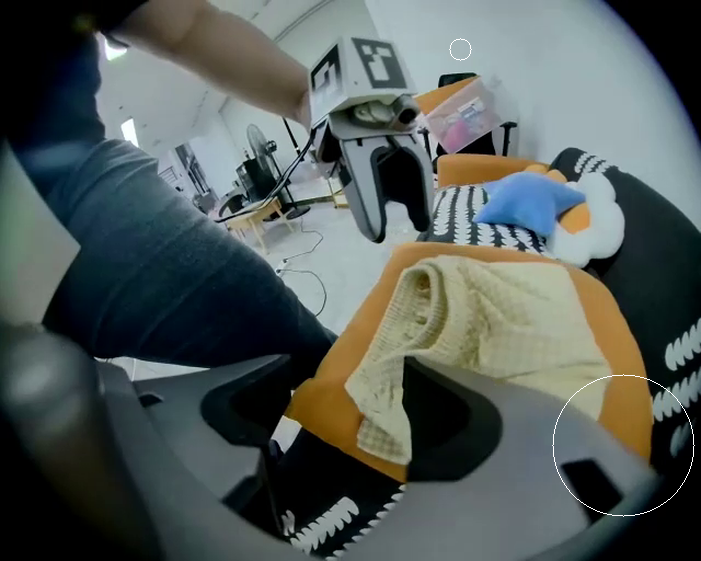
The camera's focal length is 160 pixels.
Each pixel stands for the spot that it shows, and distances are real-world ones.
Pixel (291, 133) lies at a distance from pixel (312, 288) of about 94.6 inches.
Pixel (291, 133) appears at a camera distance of 74.5 inches.
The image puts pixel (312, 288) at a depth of 44.0 inches.
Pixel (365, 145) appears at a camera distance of 4.8 inches.
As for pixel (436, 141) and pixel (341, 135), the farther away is pixel (436, 141).
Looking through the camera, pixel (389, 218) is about 58.2 inches away.
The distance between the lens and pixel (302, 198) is 99.9 inches.
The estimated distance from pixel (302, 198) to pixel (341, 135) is 110.5 inches.
